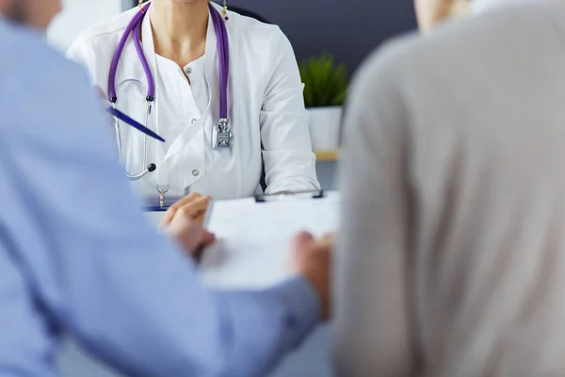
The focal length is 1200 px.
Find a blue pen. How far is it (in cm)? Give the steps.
Location: (134, 123)
Endpoints: (106, 108), (164, 141)
Size in pixels = √((164 − 106)² + (141 − 108)²) = 67 px
True size ≈ 11.2 cm
Distance from the camera = focal length × true size / size in pixels = 1200 × 11.2 / 67 = 200.6 cm
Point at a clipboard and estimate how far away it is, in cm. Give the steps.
Location: (263, 237)
Endpoints: (199, 270), (338, 195)
Size in pixels = √((338 − 199)² + (270 − 195)²) = 158 px
True size ≈ 21.1 cm
Distance from the camera = focal length × true size / size in pixels = 1200 × 21.1 / 158 = 160.3 cm
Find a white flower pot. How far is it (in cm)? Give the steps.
Location: (325, 128)
Endpoints: (323, 150), (327, 107)
Size in pixels = √((327 − 323)² + (150 − 107)²) = 43 px
True size ≈ 10.2 cm
Distance from the camera = focal length × true size / size in pixels = 1200 × 10.2 / 43 = 284.7 cm
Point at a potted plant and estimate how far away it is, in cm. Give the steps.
Location: (324, 99)
Endpoints: (323, 55), (326, 150)
Size in pixels = √((326 − 323)² + (150 − 55)²) = 95 px
True size ≈ 24.7 cm
Distance from the camera = focal length × true size / size in pixels = 1200 × 24.7 / 95 = 312.0 cm
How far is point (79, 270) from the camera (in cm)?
115.2
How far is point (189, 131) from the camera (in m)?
2.186
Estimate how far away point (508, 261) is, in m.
1.210
